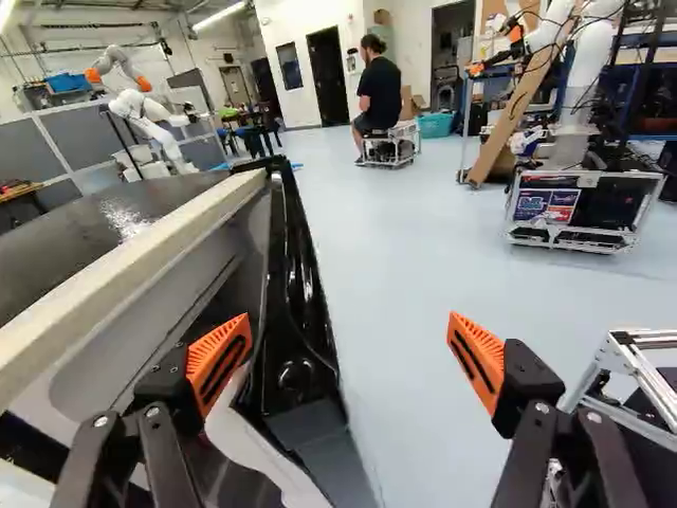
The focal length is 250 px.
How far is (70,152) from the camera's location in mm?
2181

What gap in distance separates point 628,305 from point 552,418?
56.95 inches

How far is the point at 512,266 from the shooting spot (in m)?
1.34

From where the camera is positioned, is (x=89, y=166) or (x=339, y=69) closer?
(x=89, y=166)

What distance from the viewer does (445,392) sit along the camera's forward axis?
85.5 cm

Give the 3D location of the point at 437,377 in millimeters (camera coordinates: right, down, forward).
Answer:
(319, 404, 902)

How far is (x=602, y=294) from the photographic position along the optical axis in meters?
1.10

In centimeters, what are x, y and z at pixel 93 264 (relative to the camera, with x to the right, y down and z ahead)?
(-21.9, 0.0, 21.2)

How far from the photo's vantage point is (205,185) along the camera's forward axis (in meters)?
0.38

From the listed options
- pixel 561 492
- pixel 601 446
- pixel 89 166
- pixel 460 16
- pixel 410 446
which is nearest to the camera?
pixel 601 446

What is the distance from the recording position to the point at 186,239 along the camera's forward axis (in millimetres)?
272

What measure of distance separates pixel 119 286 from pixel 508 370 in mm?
273

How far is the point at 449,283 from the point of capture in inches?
51.40

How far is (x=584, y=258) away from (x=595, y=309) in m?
0.39

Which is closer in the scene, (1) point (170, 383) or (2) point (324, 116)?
(1) point (170, 383)

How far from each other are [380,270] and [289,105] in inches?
313.53

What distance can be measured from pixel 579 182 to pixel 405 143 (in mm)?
2410

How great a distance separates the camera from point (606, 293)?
3.613ft

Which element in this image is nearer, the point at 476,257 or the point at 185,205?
the point at 185,205

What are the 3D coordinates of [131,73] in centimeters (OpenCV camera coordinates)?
(-221.8, -195.5, 249.5)

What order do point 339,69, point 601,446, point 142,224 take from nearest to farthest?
1. point 601,446
2. point 142,224
3. point 339,69

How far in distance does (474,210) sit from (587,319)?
3.650 ft

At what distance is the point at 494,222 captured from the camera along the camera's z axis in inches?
68.54
